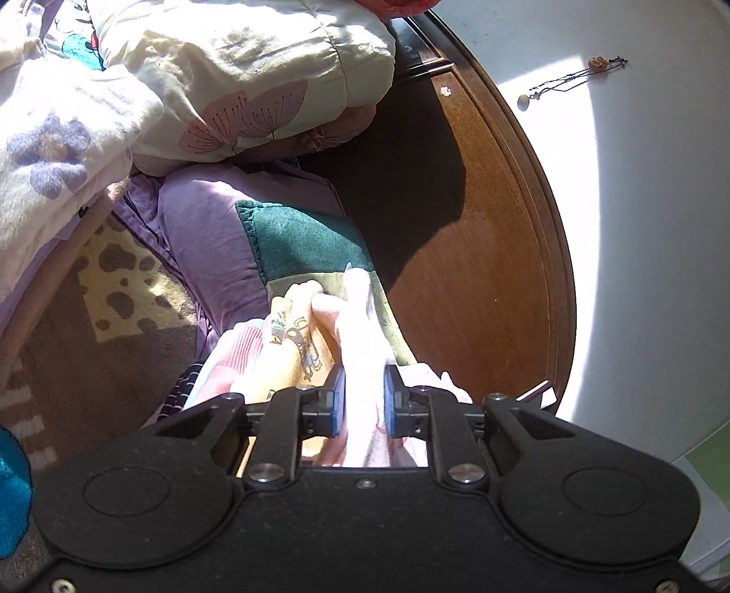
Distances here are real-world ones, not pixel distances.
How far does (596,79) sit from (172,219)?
981 millimetres

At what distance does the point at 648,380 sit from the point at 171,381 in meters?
1.02

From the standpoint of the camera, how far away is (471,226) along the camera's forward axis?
0.63m

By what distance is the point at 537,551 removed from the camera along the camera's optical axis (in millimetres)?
38

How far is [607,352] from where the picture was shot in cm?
68.2

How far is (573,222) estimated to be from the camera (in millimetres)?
675

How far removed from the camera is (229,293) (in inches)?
14.10

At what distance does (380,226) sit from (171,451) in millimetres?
598

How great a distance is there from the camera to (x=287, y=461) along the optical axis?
0.205 feet

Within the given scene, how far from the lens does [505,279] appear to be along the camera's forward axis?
2.062 ft

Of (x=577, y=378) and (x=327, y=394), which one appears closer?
(x=327, y=394)

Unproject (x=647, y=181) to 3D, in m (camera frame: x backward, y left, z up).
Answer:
(-0.605, -0.706, 0.283)

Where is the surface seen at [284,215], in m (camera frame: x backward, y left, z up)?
(-0.426, 0.107, 0.102)

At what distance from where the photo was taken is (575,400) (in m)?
0.71

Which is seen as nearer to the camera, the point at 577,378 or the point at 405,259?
the point at 405,259

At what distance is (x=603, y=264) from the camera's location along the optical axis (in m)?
0.67

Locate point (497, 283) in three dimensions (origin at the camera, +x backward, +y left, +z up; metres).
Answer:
(-0.628, -0.253, 0.019)

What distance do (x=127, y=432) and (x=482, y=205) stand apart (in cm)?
66.1

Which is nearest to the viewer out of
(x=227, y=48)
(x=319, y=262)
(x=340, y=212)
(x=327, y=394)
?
(x=327, y=394)

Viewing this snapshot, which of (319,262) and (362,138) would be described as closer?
(319,262)

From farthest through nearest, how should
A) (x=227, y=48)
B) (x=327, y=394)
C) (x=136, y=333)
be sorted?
1. (x=227, y=48)
2. (x=136, y=333)
3. (x=327, y=394)

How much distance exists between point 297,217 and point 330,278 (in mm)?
94

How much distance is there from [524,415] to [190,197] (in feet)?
1.26
